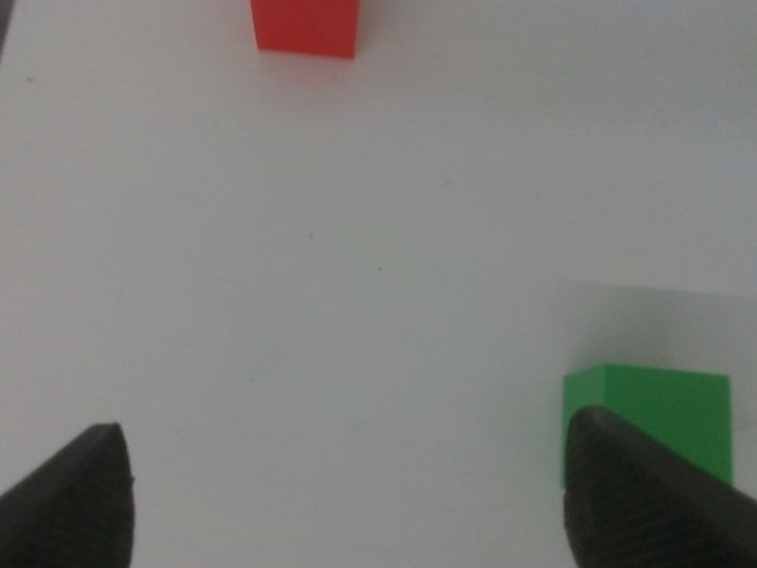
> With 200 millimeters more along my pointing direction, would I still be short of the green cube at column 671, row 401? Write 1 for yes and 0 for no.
0
